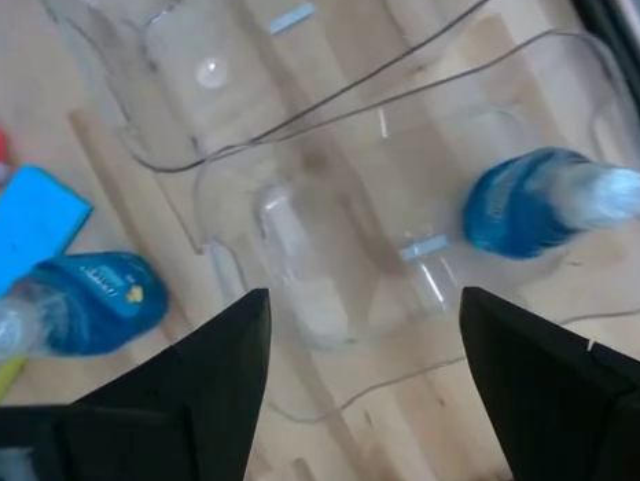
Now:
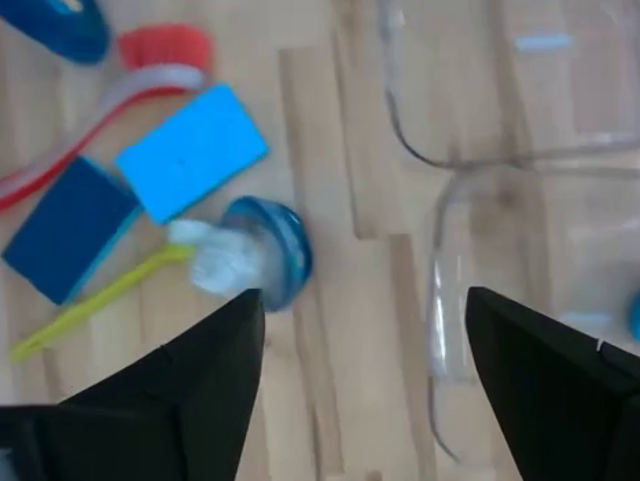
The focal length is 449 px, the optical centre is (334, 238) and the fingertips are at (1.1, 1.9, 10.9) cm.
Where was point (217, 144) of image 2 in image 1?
[40, 220]
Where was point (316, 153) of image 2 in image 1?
[133, 192]
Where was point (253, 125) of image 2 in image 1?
[68, 191]
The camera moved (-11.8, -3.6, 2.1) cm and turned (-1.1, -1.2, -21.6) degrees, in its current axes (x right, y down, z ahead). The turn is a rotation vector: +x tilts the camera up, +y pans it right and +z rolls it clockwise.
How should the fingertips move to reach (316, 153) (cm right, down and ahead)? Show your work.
Same point in image 1: (133, 192)
Lens distortion: small
Corrected for the turn = (133, 192) rotated by (1.1, 1.2, 21.6) degrees = (176, 115)
Parallax in x = 176 - 316 = -140 px
Pixels from centre = 176 - 334 = -158 px
Depth = (focal length * move right - pixels from centre * move ahead) / parallax = (449 * (-11.8) - (-158) * 2.1) / (-140) = (-5298.2 - (-331.8)) / (-140) = -4966.4 / (-140) = 35.5 cm
Right of the camera = (x - centre x) * depth / focal length = (316 - 334) * 35.5 / 449 = -1.4 cm
Down from the camera = (y - centre y) * depth / focal length = (153 - 238) * 35.5 / 449 = -6.7 cm
From the fingertips = (right, down, depth) - fingertips = (-1.4, -6.7, 35.5) - (1.1, 1.9, 10.9) = (-2.5, -8.6, 24.6) cm
Would the fingertips close on that exact spot? no
